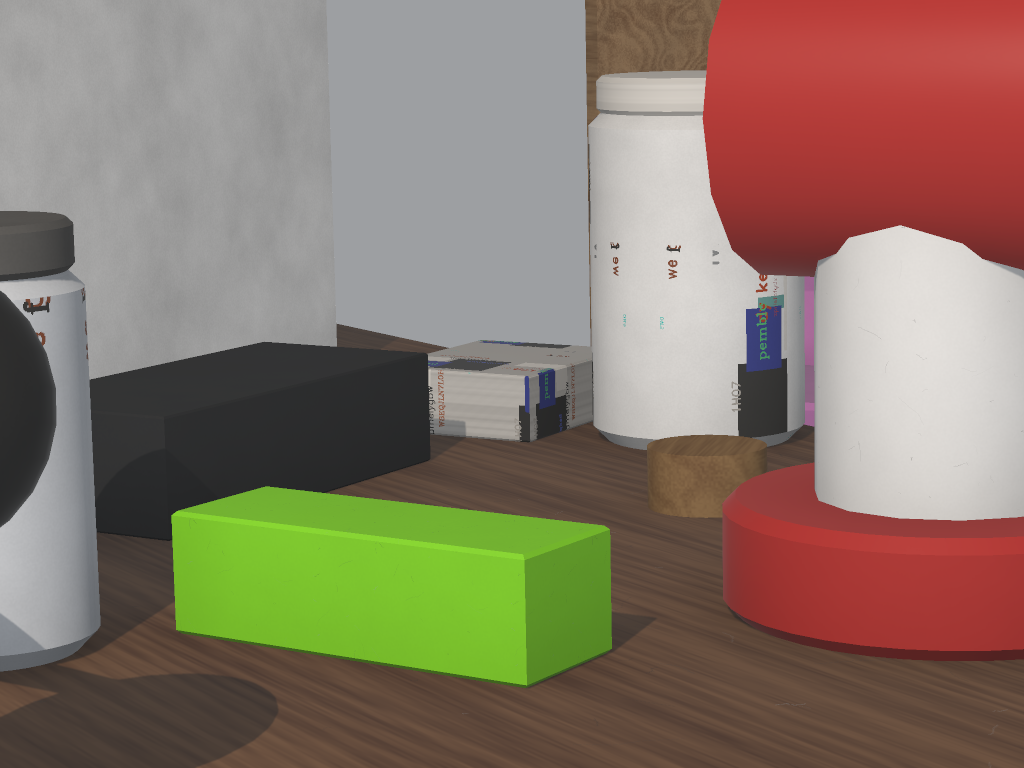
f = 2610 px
Prompt: By what amount is the box at (509, 390) deeper than the cylinder at (700, 472)? A rough figure will do.
Response: around 157 millimeters

Prompt: By what amount is the point at (694, 249) deeper than the point at (57, 372)? A rough figure will do.
Response: around 298 millimeters

Prompt: By what amount is the point at (445, 498) deeper than the block at (395, 583)? A rough figure will do.
Response: around 240 millimeters

Prompt: By what amount is the jar at (679, 282) deeper than the point at (67, 592)? A rough figure will do.
Response: around 292 millimeters

Prompt: By what amount is the point at (705, 399) deeper than the point at (690, 600)? A rough figure will do.
Response: around 235 millimeters

